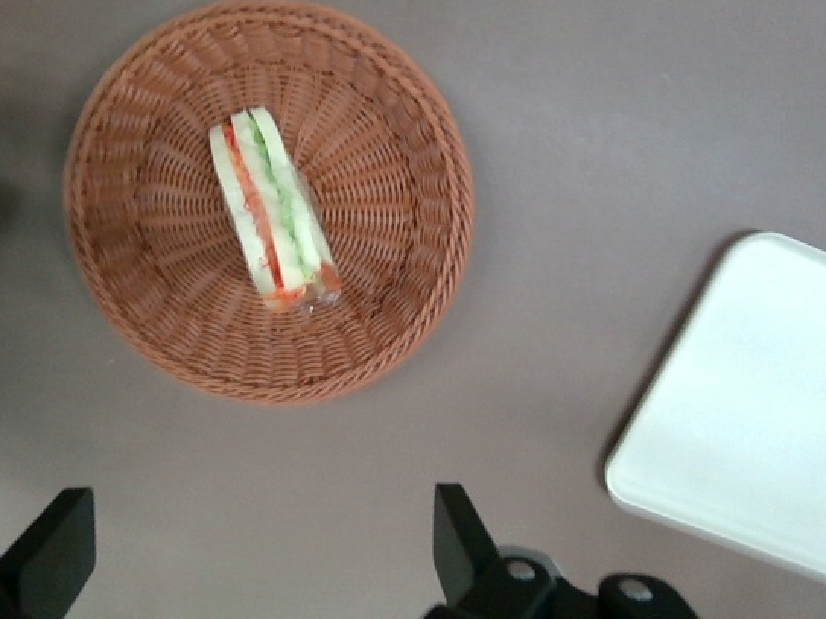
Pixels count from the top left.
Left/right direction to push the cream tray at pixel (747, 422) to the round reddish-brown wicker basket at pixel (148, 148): left.
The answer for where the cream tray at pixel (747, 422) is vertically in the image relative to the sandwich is down.
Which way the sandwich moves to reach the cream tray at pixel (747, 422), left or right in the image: right.
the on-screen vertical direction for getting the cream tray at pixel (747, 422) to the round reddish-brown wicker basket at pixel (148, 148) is up
